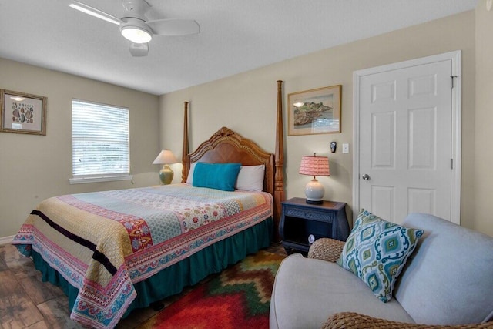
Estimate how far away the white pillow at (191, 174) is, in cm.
374.0
